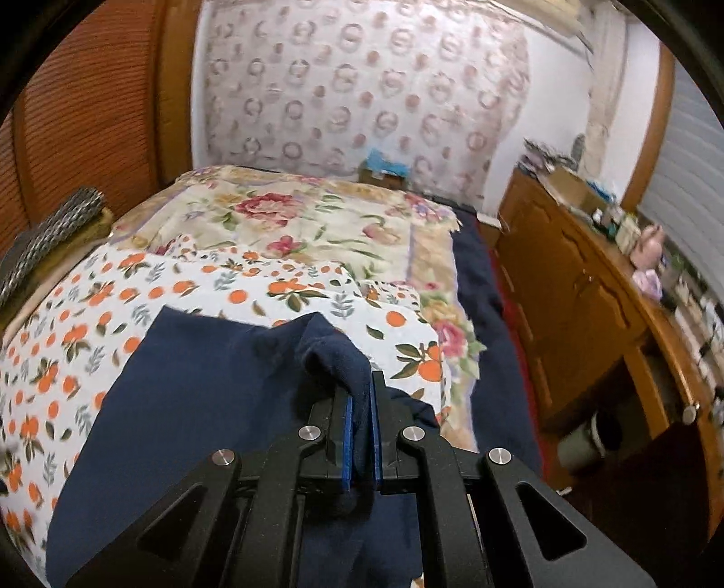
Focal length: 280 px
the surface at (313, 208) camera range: 103.0 cm
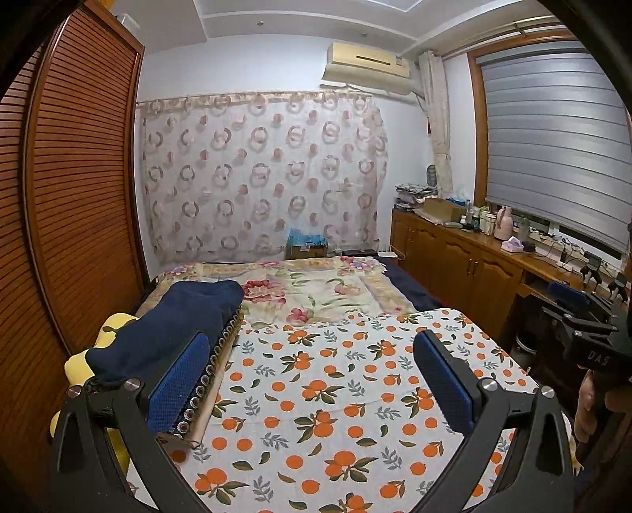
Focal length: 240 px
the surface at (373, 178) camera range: 217.8 cm
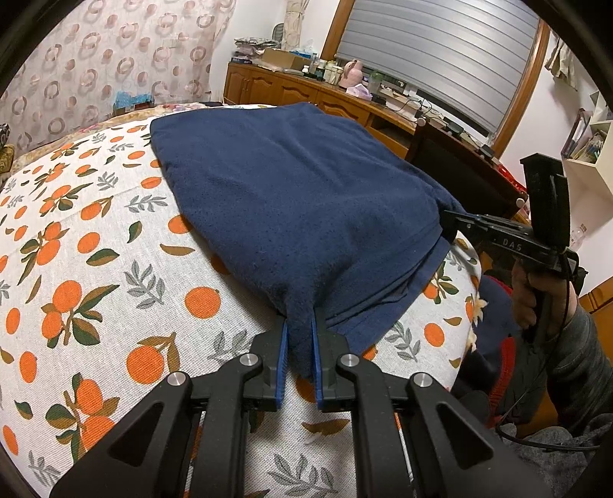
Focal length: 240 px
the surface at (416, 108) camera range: 118.9 cm
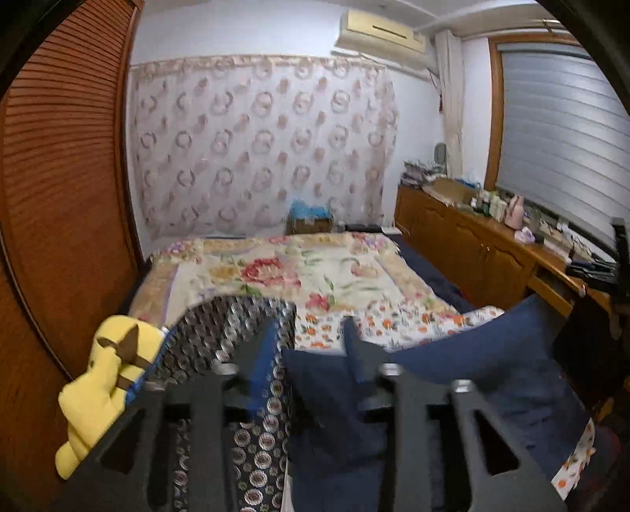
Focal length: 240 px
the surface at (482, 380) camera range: 13.0 cm
